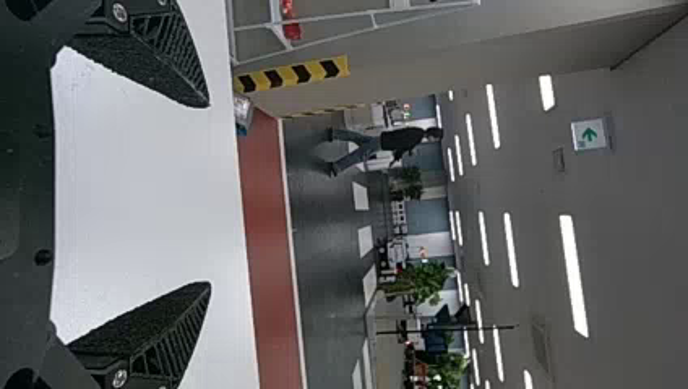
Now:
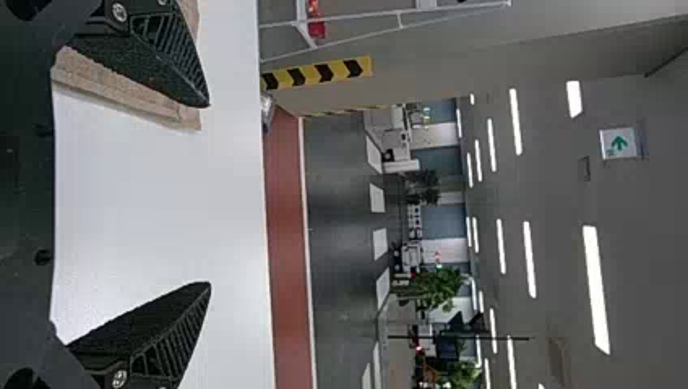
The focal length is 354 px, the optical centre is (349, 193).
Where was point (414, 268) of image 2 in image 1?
[400, 263]
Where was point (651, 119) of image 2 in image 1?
[617, 110]
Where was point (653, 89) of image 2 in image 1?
[618, 82]
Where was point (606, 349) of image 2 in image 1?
[584, 333]
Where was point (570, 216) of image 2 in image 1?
[547, 206]
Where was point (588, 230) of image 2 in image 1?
[564, 220]
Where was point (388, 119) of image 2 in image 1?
[369, 117]
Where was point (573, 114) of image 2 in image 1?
[546, 107]
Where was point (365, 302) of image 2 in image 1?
[353, 299]
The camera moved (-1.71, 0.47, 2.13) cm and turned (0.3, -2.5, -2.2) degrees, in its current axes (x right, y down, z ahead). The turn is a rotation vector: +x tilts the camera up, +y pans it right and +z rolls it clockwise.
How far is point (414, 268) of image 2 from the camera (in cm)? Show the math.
In image 1: (400, 263)
Lens distortion: small
With the camera's turn undone = (400, 263) rotated by (-0.3, 2.5, 2.2) degrees = (413, 268)
Parallax in x = 413 - 414 = -1 px, too small to triangulate
Estimated depth ≈ 930.1 cm
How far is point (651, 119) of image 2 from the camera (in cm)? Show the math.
In image 1: (617, 110)
Lens distortion: small
With the camera's turn undone = (617, 110) rotated by (-0.3, 2.5, 2.2) degrees = (645, 120)
Parallax in x = 645 - 651 = -6 px, too small to triangulate
Estimated depth ≈ 251.0 cm
